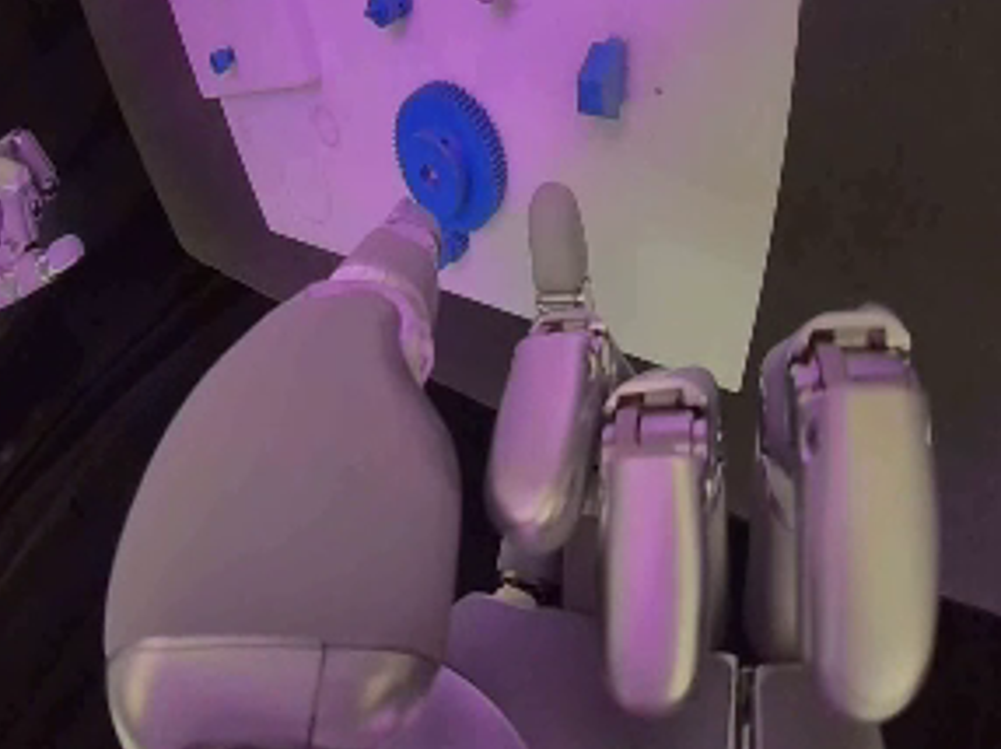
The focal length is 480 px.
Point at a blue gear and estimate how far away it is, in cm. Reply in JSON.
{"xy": [449, 152], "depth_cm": 21.0}
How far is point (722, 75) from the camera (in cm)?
14.6
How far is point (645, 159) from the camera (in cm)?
18.3
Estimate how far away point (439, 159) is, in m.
0.215
